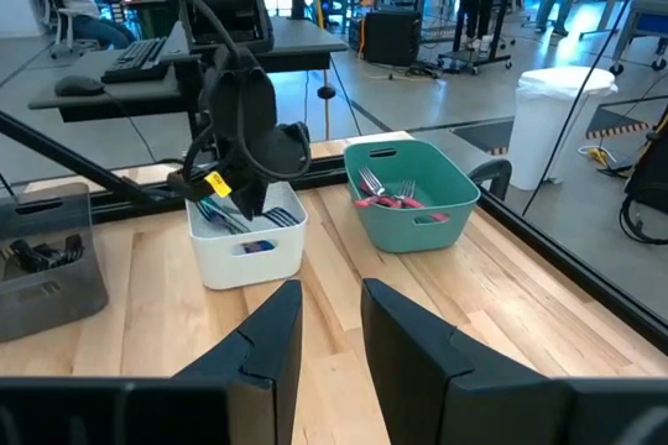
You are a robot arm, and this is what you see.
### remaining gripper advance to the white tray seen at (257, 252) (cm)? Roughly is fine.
31 cm.

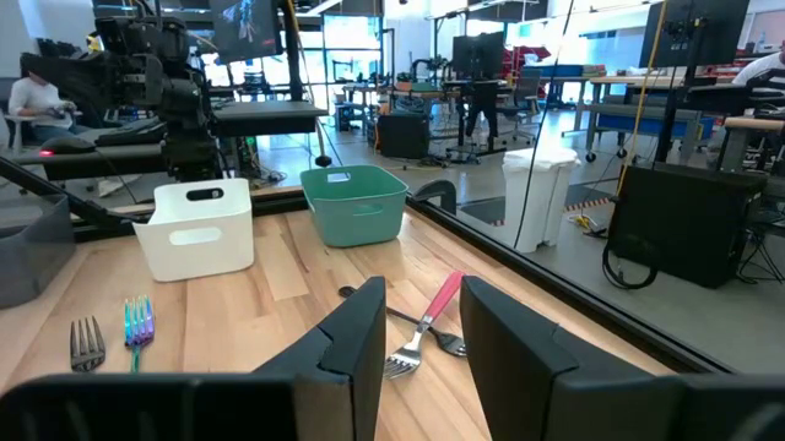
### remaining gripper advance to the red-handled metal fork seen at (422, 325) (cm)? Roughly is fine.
24 cm.

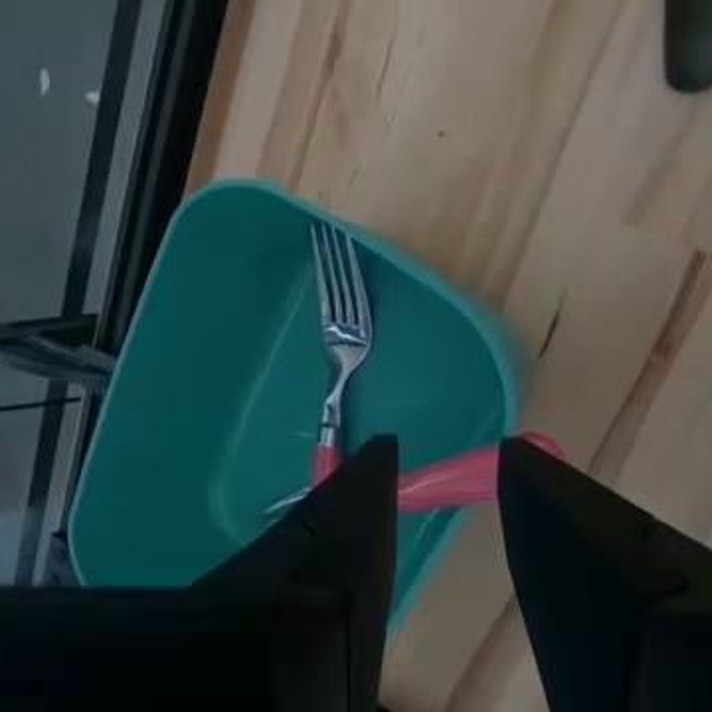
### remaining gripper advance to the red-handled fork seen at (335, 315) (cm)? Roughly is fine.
19 cm.

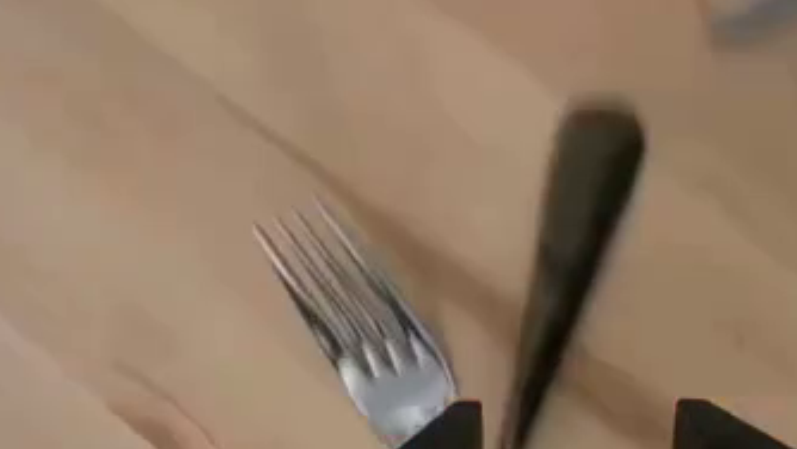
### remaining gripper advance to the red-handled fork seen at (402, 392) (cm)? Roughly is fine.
7 cm.

